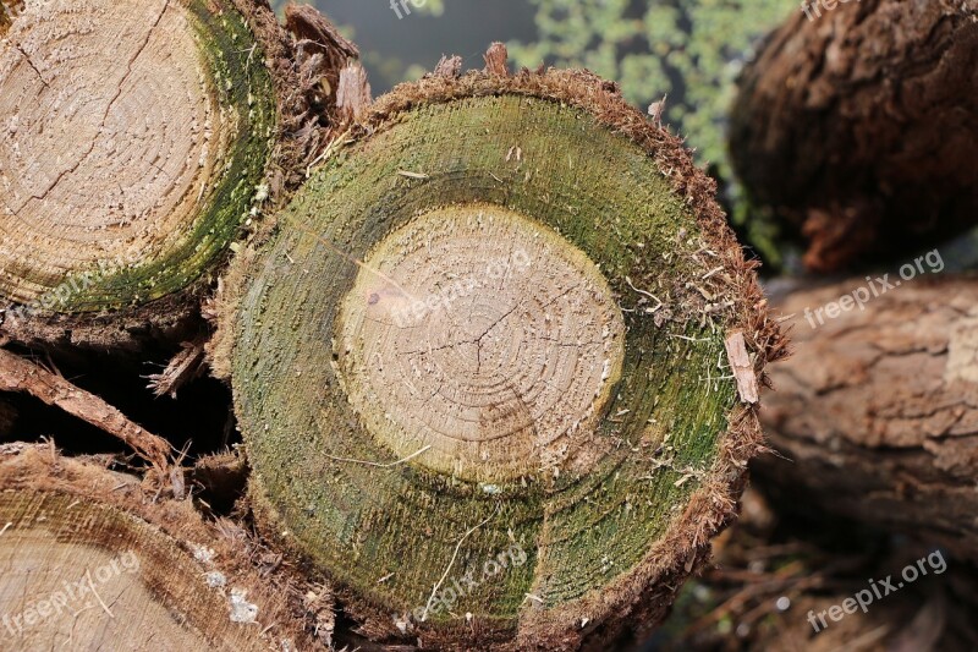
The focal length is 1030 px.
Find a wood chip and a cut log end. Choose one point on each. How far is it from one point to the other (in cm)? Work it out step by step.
Wood chip: pixel (742, 367), depth: about 41.2 cm
Cut log end: pixel (500, 363), depth: about 40.6 cm
Offset across the image: about 9.7 cm
Depth offset = 41.2 - 40.6 = 0.6 cm
Straight-line distance = sqrt(offset across the image^2 + depth offset^2) = sqrt(9.7^2 + 0.6^2) = 9.7 cm
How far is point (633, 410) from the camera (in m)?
0.415
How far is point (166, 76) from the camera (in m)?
0.423
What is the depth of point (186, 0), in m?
0.428
